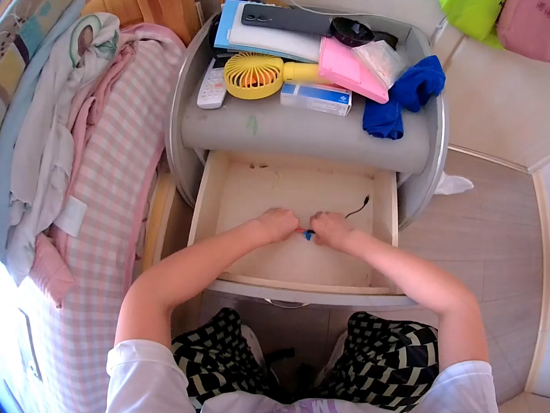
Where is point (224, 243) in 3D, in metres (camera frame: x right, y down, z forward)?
(-0.079, 0.056, 0.363)

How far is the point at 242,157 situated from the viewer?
2.000ft

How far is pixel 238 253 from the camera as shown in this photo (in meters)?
0.378

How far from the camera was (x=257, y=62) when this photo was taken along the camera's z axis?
1.107 ft

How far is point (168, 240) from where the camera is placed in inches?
19.01

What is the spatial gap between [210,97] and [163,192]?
234 mm

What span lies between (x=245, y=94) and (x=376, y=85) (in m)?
0.212

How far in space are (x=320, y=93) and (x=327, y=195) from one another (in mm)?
277

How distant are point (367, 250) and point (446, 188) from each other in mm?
526

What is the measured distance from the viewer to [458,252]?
0.689 metres

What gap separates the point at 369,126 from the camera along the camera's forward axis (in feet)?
1.141

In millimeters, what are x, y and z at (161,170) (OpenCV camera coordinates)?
(-258, -78, 499)

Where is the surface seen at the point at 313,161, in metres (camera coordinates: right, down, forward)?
(0.096, -0.114, 0.599)

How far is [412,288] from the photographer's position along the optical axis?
1.017 feet

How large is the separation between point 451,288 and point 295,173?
0.444 metres

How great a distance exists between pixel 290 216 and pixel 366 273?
22.6cm

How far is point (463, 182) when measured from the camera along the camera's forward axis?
25.10 inches

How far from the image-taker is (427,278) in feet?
0.946
